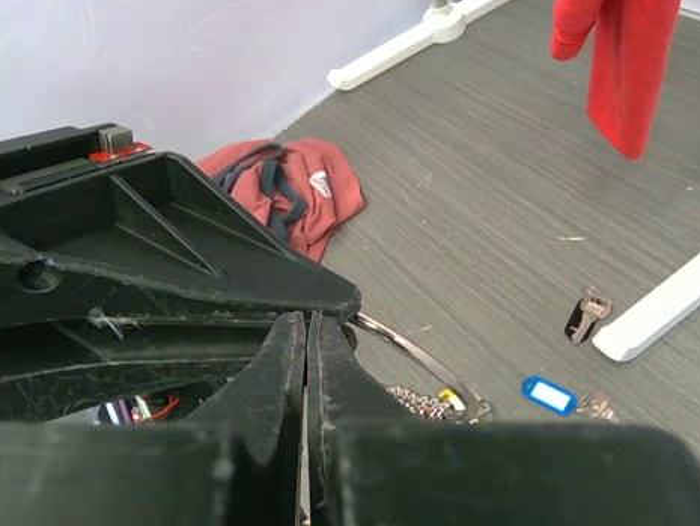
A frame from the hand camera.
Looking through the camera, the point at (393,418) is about 8 centimetres away.
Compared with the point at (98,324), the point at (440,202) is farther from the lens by 53 centimetres.
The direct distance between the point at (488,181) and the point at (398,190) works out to 11 centimetres.
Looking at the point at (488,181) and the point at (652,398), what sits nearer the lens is the point at (652,398).
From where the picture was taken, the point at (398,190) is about 72 centimetres away.
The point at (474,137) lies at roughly 73 centimetres from the camera.
